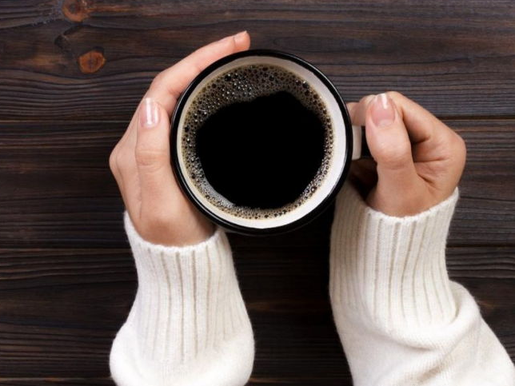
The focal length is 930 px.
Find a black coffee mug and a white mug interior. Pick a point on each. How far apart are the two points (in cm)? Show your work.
Black coffee mug: at (338, 155), depth ≈ 45.0 cm
White mug interior: at (334, 155), depth ≈ 45.4 cm
Offset in the image plane ≈ 0.1 cm
Depth offset = 45.4 − 45.0 = 0.4 cm
Total distance = √(offset in the image plane² + depth offset²) = √(0.1² + 0.4²) = 0.4 cm
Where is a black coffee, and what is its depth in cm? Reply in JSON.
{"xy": [257, 141], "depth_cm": 48.5}
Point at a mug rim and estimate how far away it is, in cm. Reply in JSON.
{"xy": [189, 188], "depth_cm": 44.8}
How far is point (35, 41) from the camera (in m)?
0.557
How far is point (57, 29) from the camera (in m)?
0.555
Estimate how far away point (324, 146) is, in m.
0.466
